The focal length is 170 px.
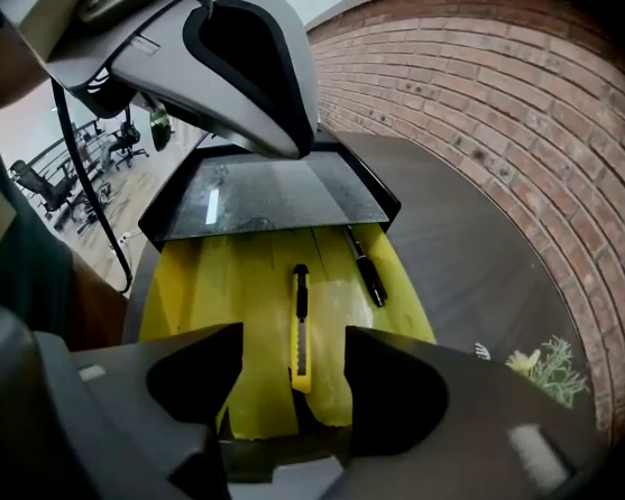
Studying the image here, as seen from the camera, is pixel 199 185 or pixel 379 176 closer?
pixel 199 185

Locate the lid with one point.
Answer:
(265,200)

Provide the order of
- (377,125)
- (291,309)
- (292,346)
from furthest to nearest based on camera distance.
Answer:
(377,125), (291,309), (292,346)

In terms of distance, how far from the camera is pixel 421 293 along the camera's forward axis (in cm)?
17.3

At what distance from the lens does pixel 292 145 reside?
0.082m

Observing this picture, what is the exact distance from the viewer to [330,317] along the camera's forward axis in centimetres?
14.2

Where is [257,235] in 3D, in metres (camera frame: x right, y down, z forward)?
(-0.062, -0.016, 0.186)

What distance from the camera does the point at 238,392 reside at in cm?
9.7

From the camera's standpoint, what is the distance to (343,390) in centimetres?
10.7

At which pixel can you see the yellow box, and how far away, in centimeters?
[198,288], 14.3 centimeters

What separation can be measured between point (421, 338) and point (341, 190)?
0.142m

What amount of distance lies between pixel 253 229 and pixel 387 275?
11.9 centimetres

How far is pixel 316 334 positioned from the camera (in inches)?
5.19

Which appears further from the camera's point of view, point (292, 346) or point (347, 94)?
point (347, 94)

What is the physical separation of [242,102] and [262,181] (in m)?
0.105

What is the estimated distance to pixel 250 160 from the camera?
18.6 cm

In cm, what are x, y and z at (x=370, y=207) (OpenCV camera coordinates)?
(5.3, -3.8, 14.8)

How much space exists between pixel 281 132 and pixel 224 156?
0.167 m

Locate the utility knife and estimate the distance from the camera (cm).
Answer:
(301, 329), 12.6 cm

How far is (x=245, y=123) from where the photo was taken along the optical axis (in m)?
0.063
